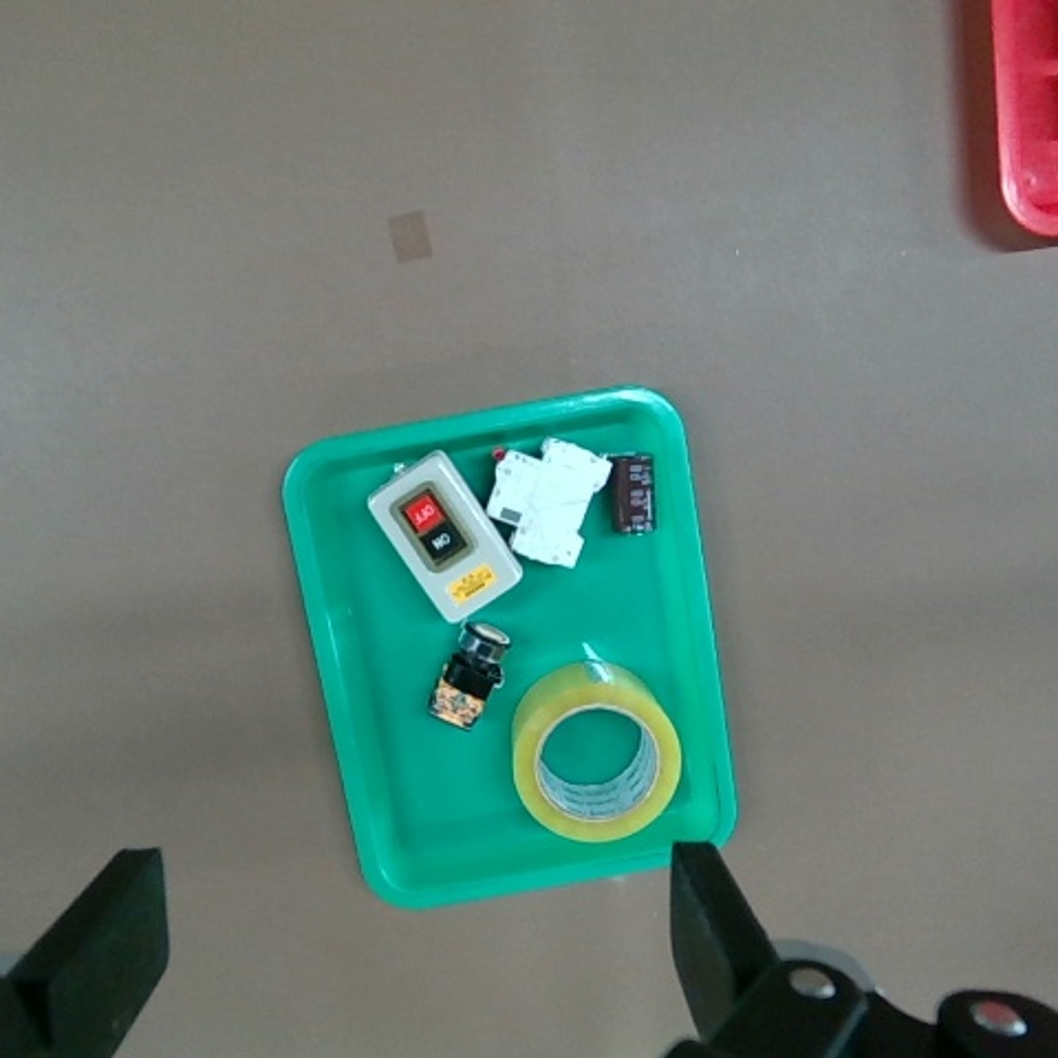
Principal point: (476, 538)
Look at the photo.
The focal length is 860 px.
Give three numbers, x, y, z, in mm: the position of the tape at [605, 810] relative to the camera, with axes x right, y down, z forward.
(87, 184, 577)
